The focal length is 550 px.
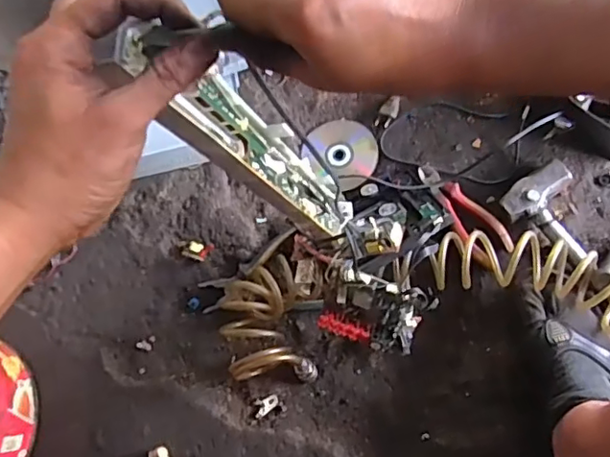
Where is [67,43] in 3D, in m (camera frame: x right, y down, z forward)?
(-0.118, -0.096, 0.302)

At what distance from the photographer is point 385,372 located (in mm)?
732

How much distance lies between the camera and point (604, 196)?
0.720m

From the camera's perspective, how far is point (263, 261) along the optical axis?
31.15 inches

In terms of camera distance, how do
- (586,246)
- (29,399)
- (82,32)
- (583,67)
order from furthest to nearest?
(29,399) > (586,246) > (82,32) > (583,67)

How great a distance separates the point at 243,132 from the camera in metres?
0.488

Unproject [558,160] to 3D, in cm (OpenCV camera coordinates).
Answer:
(35.5, -9.4, 71.8)

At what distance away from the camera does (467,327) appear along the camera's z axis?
725 millimetres

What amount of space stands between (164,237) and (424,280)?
368 mm

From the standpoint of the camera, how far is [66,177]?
0.996 ft

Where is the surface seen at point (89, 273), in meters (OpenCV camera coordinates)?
(-0.283, 0.054, 0.840)

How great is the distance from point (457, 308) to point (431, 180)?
18.1 cm

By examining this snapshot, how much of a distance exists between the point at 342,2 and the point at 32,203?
0.183m

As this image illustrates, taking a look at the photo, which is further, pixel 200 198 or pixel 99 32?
pixel 200 198

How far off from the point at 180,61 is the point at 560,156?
614mm

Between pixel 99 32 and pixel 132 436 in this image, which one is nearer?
pixel 99 32

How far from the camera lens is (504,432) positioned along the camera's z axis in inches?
26.13

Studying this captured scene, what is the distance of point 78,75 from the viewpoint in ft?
1.009

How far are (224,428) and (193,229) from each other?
10.33 inches

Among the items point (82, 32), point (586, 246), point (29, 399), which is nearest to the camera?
point (82, 32)

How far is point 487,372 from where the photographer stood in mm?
690

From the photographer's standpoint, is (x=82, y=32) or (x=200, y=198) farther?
(x=200, y=198)

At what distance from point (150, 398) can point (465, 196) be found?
0.483 m
